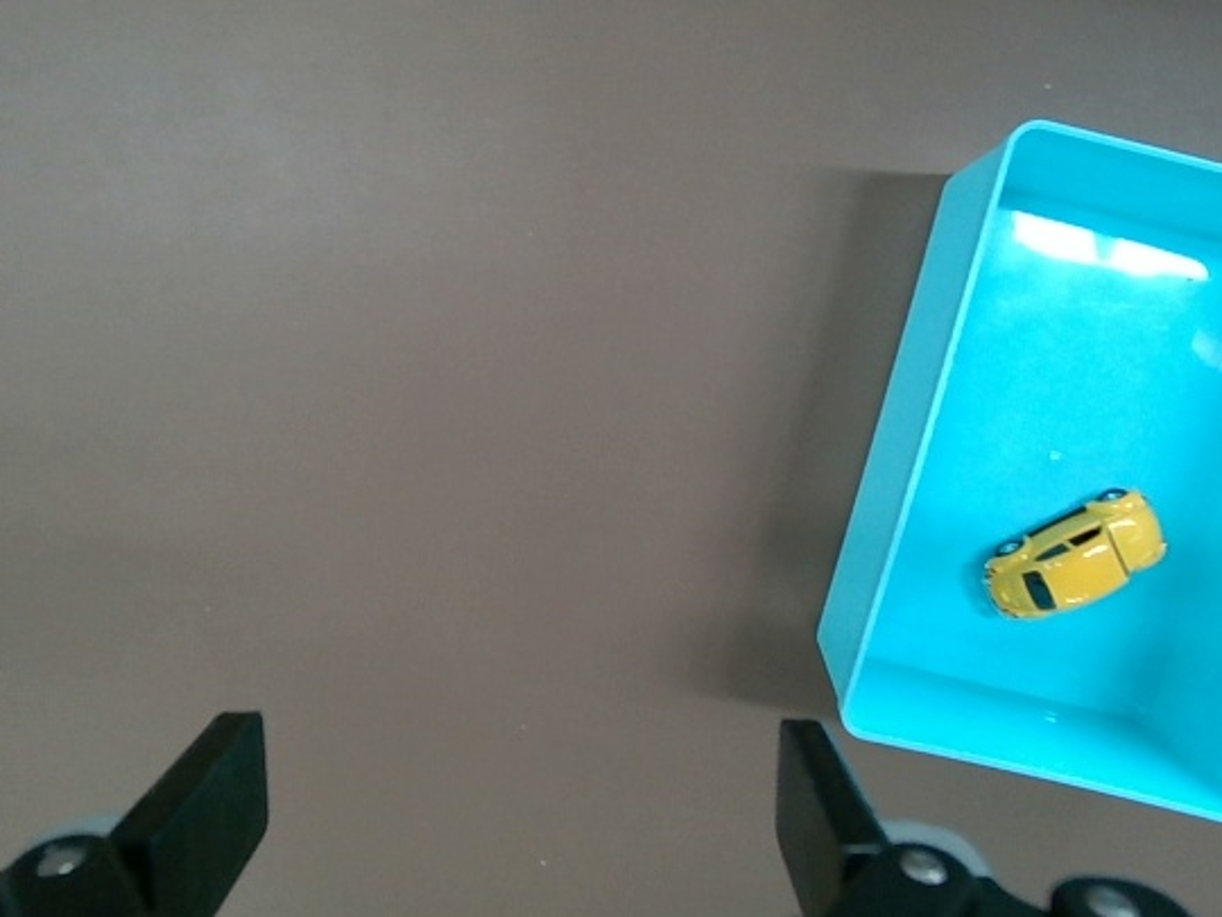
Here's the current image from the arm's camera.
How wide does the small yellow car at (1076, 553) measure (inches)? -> 2 inches
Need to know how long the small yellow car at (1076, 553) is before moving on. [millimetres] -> 104 millimetres
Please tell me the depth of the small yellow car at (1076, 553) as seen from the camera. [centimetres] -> 51 centimetres
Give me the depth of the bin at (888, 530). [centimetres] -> 46 centimetres
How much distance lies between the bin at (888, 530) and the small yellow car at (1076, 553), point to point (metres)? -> 0.14 metres
